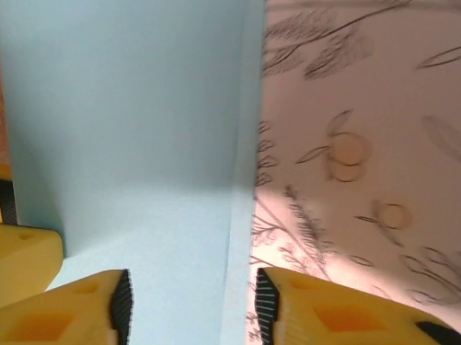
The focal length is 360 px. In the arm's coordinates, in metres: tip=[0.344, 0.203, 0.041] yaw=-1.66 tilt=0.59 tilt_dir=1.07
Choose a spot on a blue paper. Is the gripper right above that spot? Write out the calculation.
Blue paper: at (131, 83)
Where the gripper would land: (239, 241)
Error right in the image ≈ -0.036 m
Error up in the image ≈ 0.051 m
Image right, in the arm's axes = (cos(yaw), sin(yaw)) = (cos(-1.66), sin(-1.66)) = (-0.089, -0.996)
Image up, in the arm's axes = (-sin(yaw), cos(yaw)) = (0.996, -0.089)
Move = error right × image right + error up × image up = -0.036 × (-0.089, -0.996) + 0.051 × (0.996, -0.089) = (0.054, 0.031) m
Goal = tip + move = (0.344, 0.203) + (0.054, 0.031) = (0.398, 0.234) m
Distance to move = √(0.054² + 0.031²) = 0.062 m
Lined up (within 0.02 m)? 0.062 ≥ 0.02, so no
